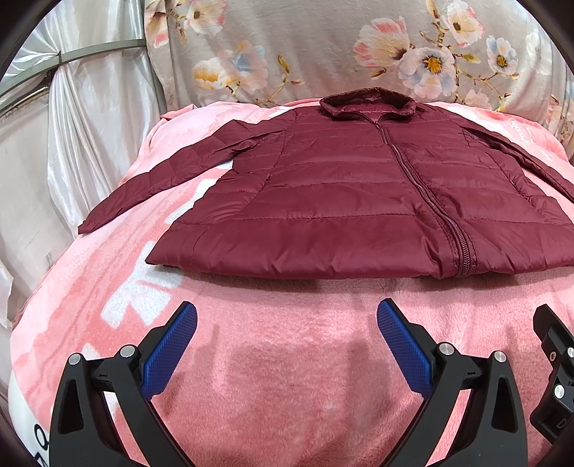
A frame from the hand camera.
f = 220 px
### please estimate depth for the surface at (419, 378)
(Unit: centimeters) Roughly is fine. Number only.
6

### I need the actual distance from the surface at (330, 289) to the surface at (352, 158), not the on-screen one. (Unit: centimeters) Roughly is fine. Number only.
19

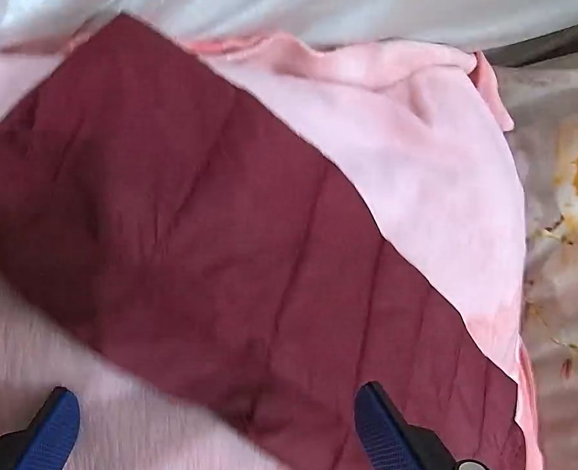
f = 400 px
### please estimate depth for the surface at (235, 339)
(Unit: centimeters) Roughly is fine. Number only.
15

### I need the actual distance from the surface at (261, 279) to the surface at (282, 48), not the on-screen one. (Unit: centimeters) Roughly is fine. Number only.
18

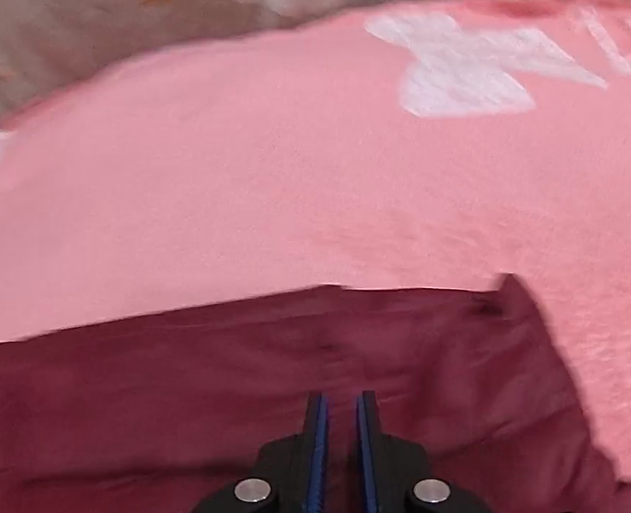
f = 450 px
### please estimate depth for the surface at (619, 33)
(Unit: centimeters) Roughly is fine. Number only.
44

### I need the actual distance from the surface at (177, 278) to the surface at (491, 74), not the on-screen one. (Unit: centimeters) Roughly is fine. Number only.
32

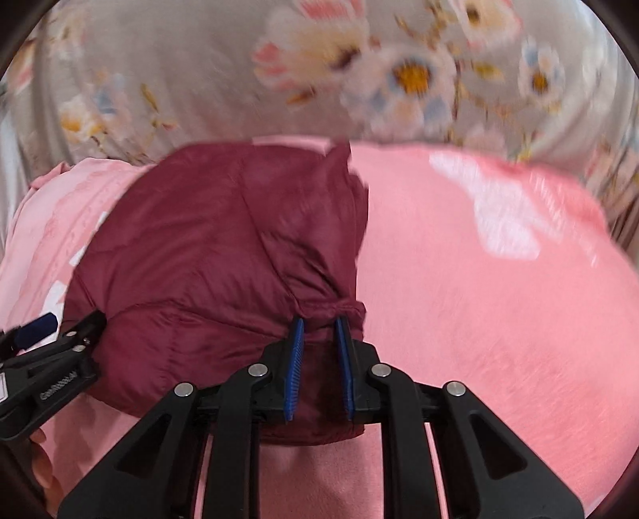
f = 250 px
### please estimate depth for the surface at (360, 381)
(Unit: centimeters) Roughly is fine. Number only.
7

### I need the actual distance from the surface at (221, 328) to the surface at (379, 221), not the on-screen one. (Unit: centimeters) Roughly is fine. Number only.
20

